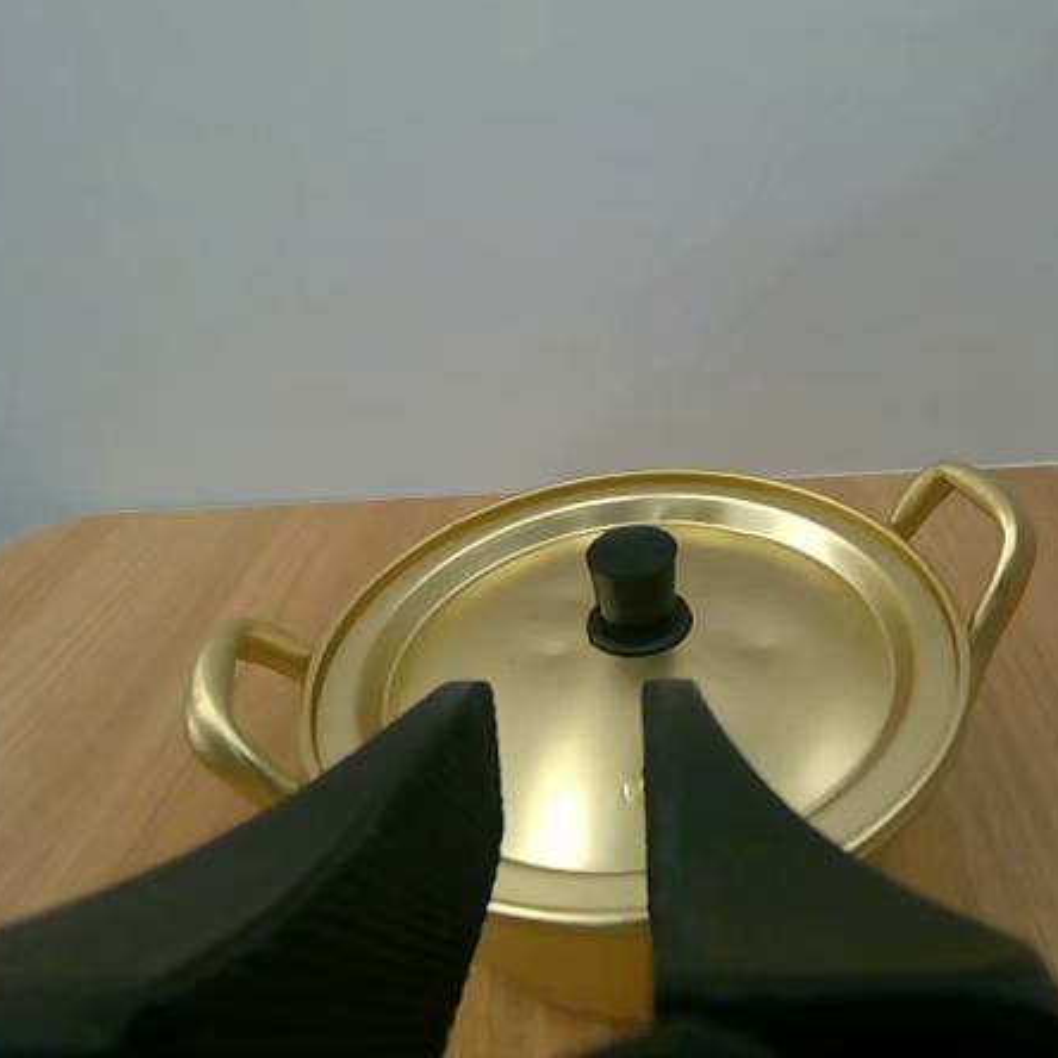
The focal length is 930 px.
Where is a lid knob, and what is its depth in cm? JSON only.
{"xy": [639, 618], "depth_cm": 22.4}
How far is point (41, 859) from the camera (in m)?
0.280
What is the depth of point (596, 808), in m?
0.184
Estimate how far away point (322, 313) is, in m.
0.405
